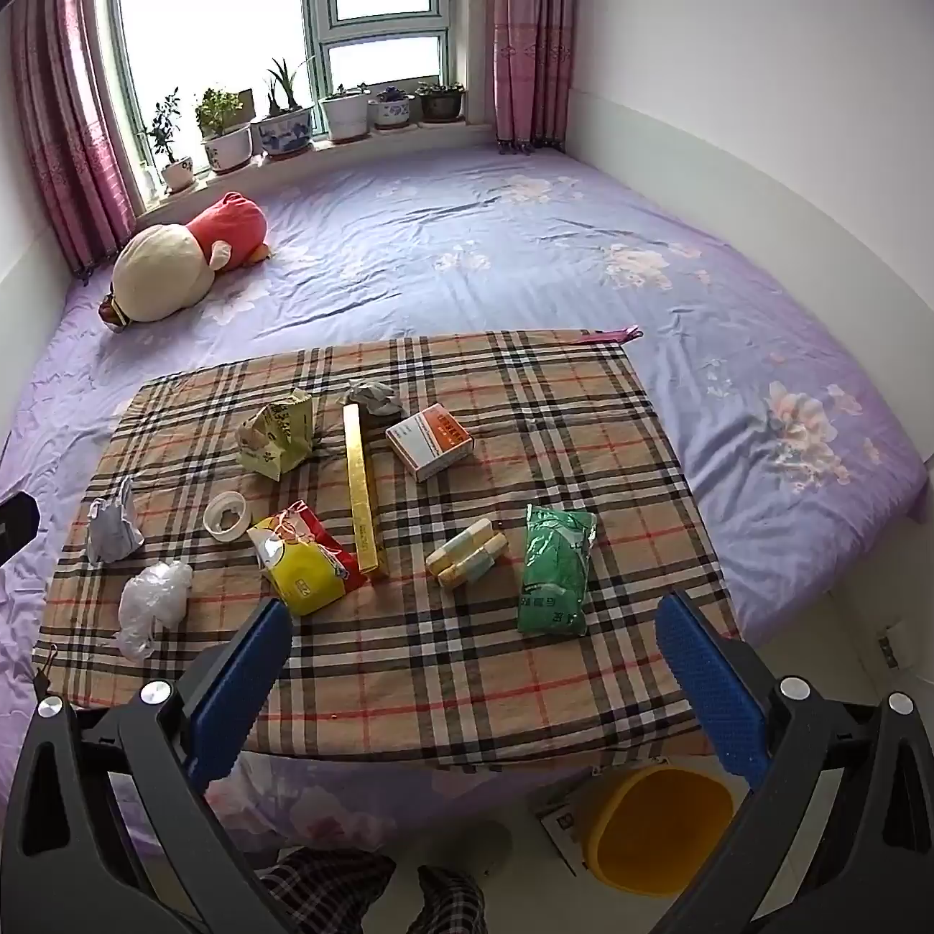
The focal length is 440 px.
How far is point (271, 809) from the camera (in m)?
0.37
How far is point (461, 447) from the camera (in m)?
0.33
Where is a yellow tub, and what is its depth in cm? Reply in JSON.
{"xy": [651, 825], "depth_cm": 57.8}
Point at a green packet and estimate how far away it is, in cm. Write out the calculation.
Position in the image: (559, 539)
Edge pixels: (524, 569), (587, 574)
Size in pixels = sqrt((587 - 524)^2 + (574 - 569)^2) = 63 px
Actual size ≈ 4.1 cm
Depth = focal length * actual size / size in pixels = 440 * 4.1 / 63 = 28.6 cm
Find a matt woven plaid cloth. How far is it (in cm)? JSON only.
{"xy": [407, 669], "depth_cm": 24.2}
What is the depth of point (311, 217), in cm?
120.4
